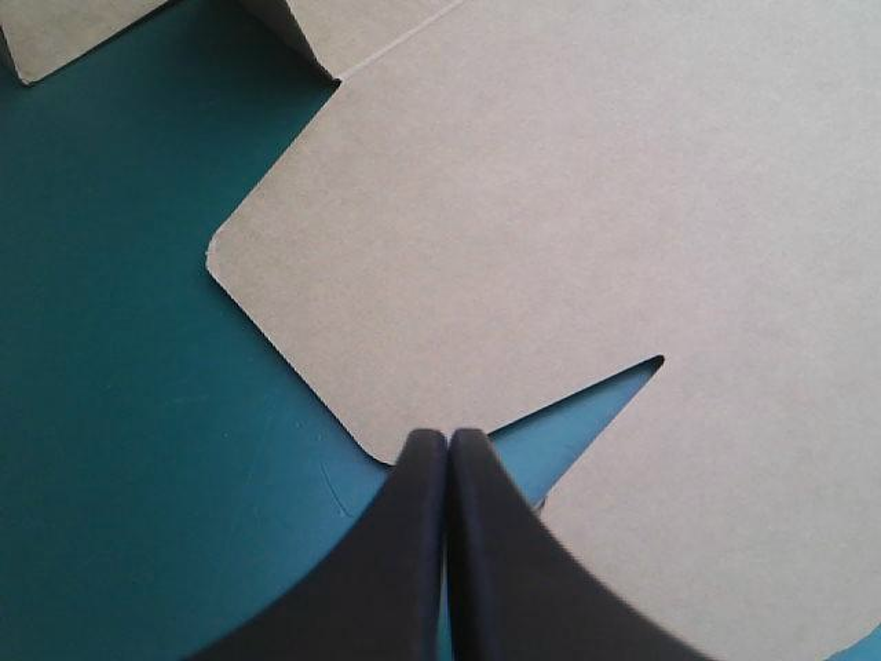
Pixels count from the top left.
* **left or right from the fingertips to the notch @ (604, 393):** right
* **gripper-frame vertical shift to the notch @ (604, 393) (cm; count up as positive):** -4.2
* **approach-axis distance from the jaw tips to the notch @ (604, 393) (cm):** 10.8
